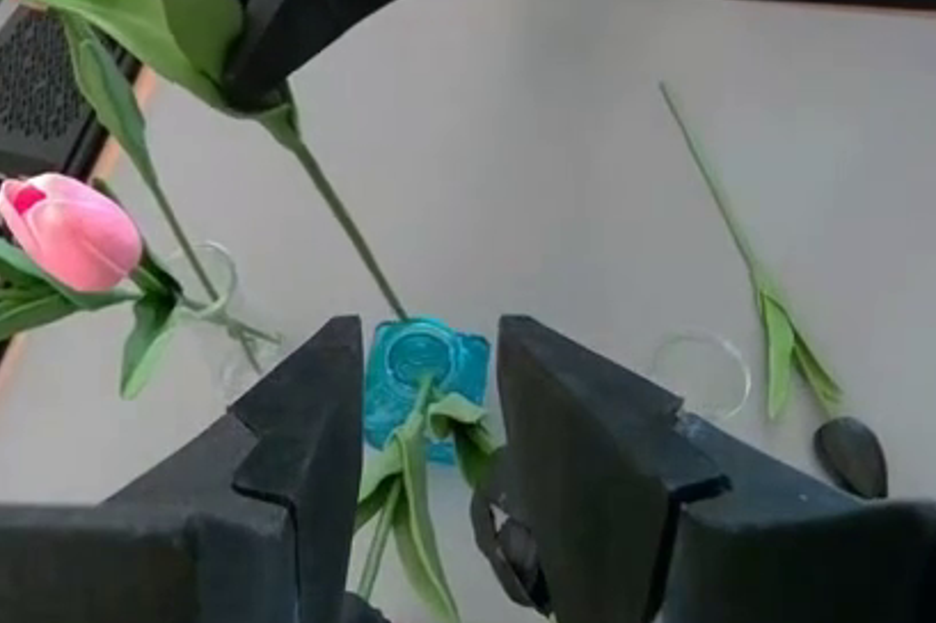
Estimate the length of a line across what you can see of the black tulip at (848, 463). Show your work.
Real size ≈ 3.3 cm
Endpoints: (830, 473), (881, 447)
Apparent size = √((881 - 830)² + (473 - 447)²) = 57 px
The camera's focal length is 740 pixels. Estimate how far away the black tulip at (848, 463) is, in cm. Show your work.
Distance from the camera = focal length × real size / apparent size = 740 × 3.3 / 57 = 42.8 cm
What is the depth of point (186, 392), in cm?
51.6
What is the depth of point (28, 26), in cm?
113.8
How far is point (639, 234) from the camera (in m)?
0.535
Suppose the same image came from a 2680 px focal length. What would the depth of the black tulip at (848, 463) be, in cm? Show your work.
Distance from the camera = focal length × real size / apparent size = 2680 × 3.3 / 57 = 155.2 cm
